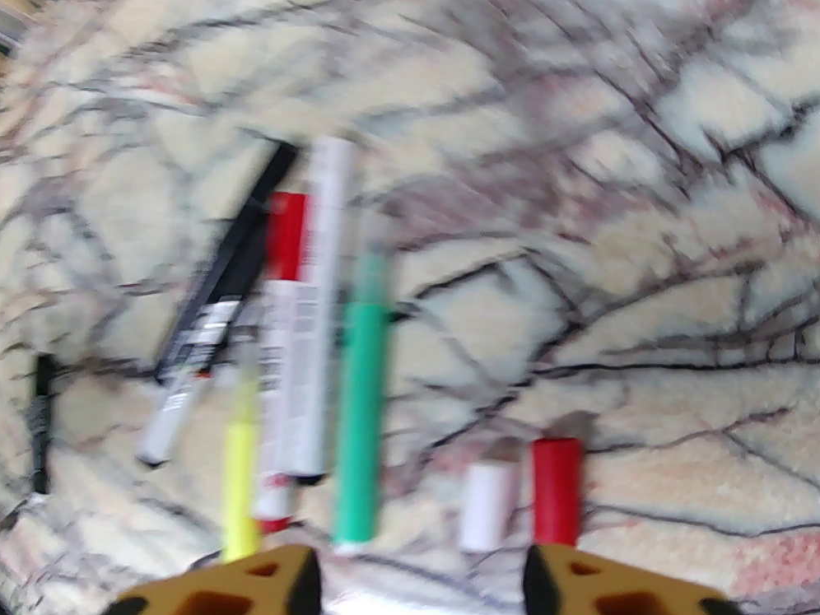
the green pen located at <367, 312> left-right relation to gripper - left
fingertip approach distance the red cap located at <286, 248> - 14 centimeters
end effector approach offset of the yellow highlighter - 10 centimeters
the yellow highlighter horizontal side vs hand - left
hand lateral shift for the red cap located at <286, 248> - 6 centimeters left
